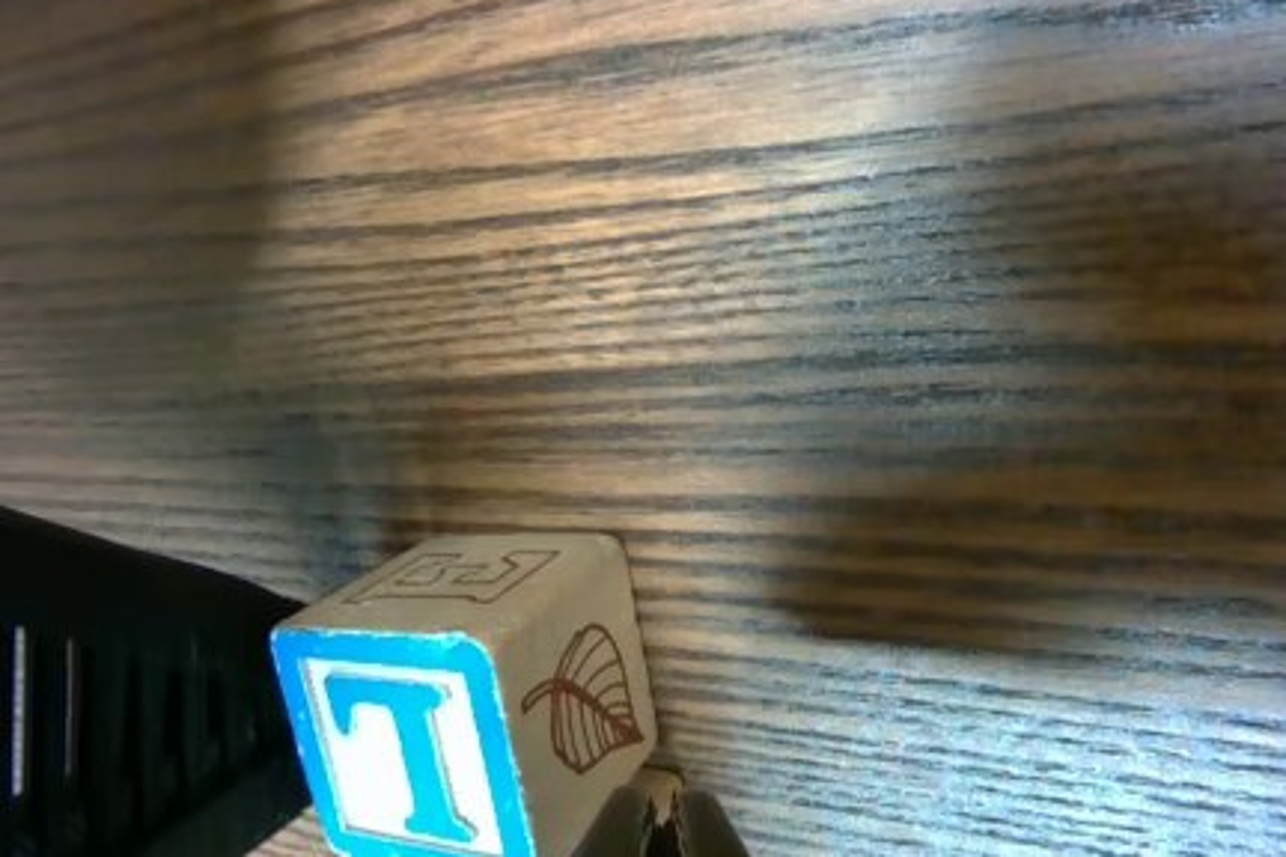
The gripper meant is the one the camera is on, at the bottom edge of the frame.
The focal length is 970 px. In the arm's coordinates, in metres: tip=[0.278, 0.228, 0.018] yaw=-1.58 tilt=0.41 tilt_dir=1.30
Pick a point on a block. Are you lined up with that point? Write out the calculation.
Block: at (459, 668)
Spot straight below the gripper: (748, 699)
Error right in the image ≈ -0.021 m
Error up in the image ≈ 0.016 m
Image right, in the arm's axes = (cos(yaw), sin(yaw)) = (cos(-1.58), sin(-1.58)) = (-0.009, -1.000)
Image up, in the arm's axes = (-sin(yaw), cos(yaw)) = (1.000, -0.009)
Move = error right × image right + error up × image up = -0.021 × (-0.009, -1.000) + 0.016 × (1.000, -0.009) = (0.016, 0.021) m
New position = tip + move = (0.278, 0.228) + (0.016, 0.021) = (0.294, 0.249) m
Length of the move = √(0.016² + 0.021²) = 0.026 m
Lined up (within 0.02 m)? 0.026 ≥ 0.02, so no
